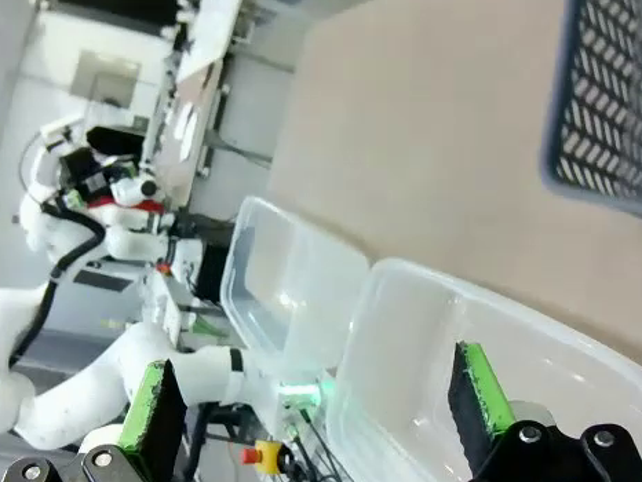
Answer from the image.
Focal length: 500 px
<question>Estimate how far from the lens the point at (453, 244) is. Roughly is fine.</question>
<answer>Looking through the camera, the point at (453, 244) is about 54 cm away.</answer>
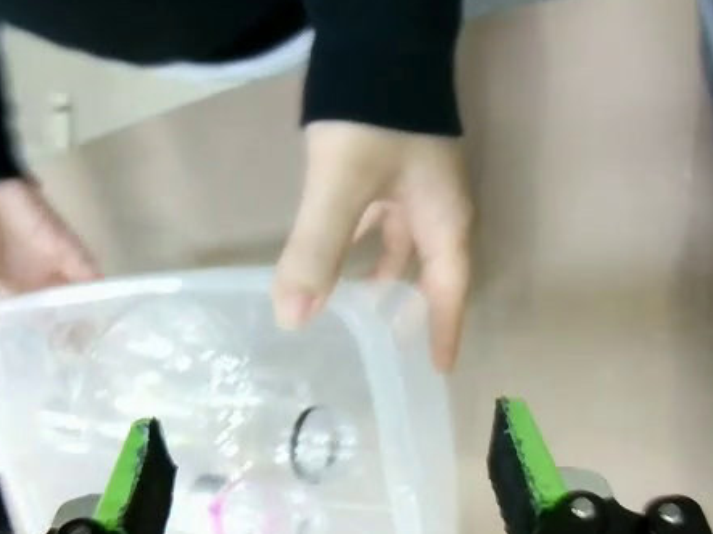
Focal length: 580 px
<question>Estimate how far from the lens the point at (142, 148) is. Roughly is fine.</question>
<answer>Looking through the camera, the point at (142, 148) is about 48 cm away.</answer>
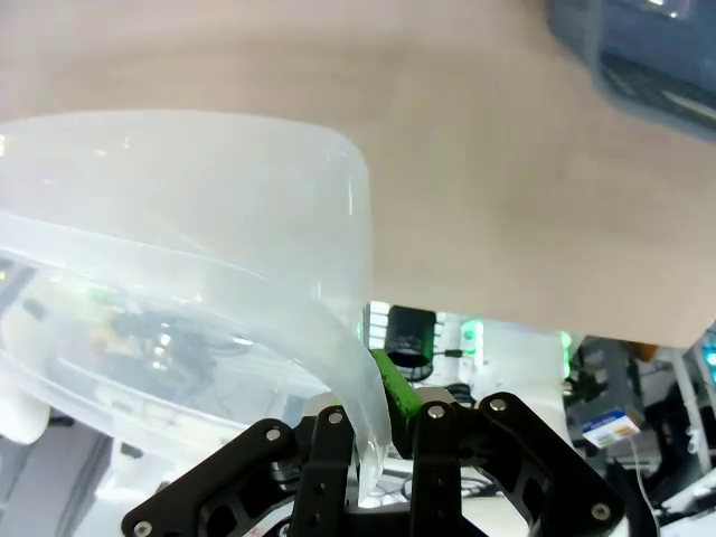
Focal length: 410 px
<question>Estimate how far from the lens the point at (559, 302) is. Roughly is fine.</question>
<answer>Looking through the camera, the point at (559, 302) is about 39 cm away.</answer>
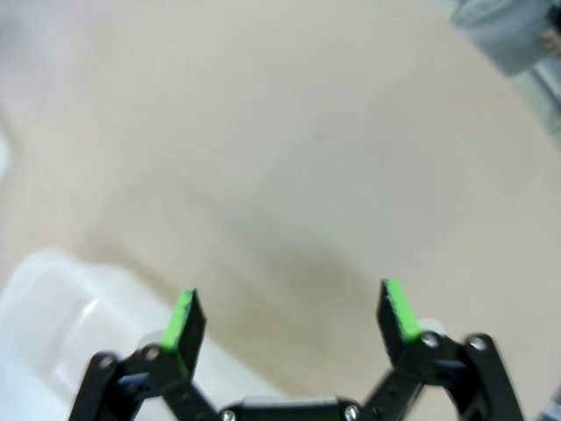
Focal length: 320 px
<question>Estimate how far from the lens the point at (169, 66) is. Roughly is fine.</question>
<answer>Looking through the camera, the point at (169, 66) is about 27 cm away.</answer>
